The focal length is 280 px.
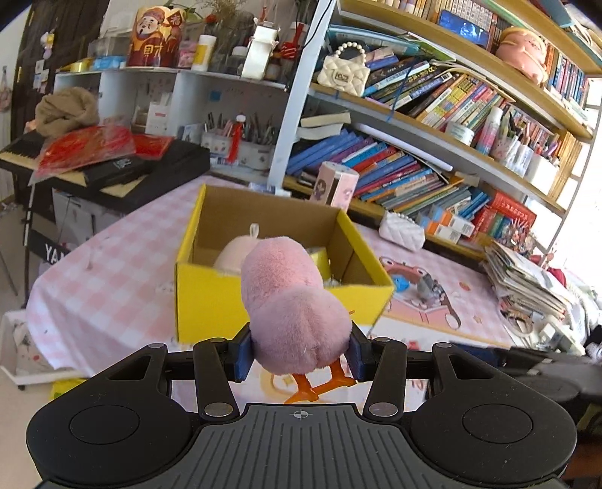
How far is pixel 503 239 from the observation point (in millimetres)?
738

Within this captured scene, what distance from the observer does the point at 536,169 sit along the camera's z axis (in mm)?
563

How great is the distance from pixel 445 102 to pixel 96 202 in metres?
0.94

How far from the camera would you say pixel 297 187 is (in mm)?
760

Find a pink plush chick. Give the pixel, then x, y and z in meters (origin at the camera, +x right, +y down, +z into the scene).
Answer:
(294, 301), at (-0.003, 0.017, 0.112)

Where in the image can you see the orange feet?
(320, 388)

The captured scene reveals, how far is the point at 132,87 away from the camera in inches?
33.59

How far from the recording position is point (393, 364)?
0.267 ft

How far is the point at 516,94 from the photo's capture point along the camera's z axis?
55.7 cm

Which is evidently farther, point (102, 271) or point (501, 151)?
point (501, 151)

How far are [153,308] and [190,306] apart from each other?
9.9 centimetres

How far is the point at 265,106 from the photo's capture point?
0.89m

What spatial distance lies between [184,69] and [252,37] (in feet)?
0.99

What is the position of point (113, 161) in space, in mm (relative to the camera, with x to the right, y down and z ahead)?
(-465, -243, 547)

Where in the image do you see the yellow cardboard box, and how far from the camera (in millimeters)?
[211, 301], 262 millimeters

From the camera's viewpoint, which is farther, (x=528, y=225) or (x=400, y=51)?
(x=528, y=225)

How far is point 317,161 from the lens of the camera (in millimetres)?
777

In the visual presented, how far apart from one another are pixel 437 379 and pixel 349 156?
2.500ft

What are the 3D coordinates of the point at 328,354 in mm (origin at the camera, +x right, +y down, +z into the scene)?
(11, 38, 109)

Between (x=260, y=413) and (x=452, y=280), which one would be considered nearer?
(x=260, y=413)
